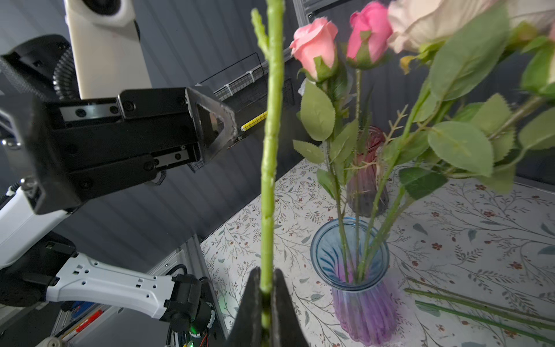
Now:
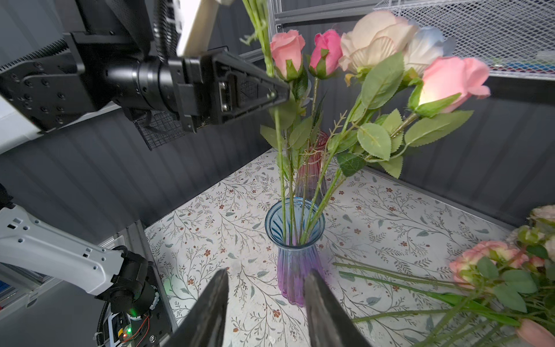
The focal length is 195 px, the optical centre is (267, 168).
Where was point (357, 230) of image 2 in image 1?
[437, 245]
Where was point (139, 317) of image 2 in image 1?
[198, 334]
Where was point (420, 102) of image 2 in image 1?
[550, 79]
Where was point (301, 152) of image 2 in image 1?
[347, 166]
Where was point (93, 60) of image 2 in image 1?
moved
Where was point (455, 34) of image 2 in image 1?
out of view
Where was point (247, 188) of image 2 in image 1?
[293, 197]
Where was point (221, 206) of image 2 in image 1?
hidden
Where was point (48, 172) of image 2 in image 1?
[120, 200]
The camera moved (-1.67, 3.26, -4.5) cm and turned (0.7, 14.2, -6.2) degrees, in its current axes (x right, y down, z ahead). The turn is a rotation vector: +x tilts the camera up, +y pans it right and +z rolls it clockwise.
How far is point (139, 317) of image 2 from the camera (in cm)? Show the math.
Same point in image 1: (198, 334)
Lens distortion: small, but non-square pixels can throw off triangulation
Depth by eye ≈ 44.6 cm
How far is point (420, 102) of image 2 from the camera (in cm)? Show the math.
Same point in image 1: (550, 79)
Lens distortion: small, but non-square pixels can throw off triangulation
Depth by eye ≈ 20.4 cm
